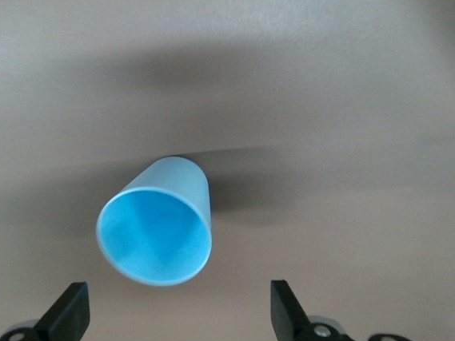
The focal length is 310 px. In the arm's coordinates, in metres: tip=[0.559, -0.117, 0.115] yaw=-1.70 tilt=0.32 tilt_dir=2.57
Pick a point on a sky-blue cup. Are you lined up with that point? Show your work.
Sky-blue cup: pixel (153, 228)
Spot straight below the gripper: (206, 186)
Error right in the picture ≈ -0.038 m
Error up in the picture ≈ -0.022 m
Picture right, in the arm's axes = (cos(yaw), sin(yaw)) = (cos(-1.70), sin(-1.70)) = (-0.129, -0.992)
Picture up, in the arm's axes = (-sin(yaw), cos(yaw)) = (0.992, -0.129)
Move = error right × picture right + error up × picture up = -0.038 × (-0.129, -0.992) + (-0.022) × (0.992, -0.129) = (-0.017, 0.041) m
Goal = tip + move = (0.559, -0.117) + (-0.017, 0.041) = (0.542, -0.076) m
Length of the move = √((-0.017)² + 0.041²) = 0.044 m
Lined up (within 0.02 m)? 0.044 ≥ 0.02, so no
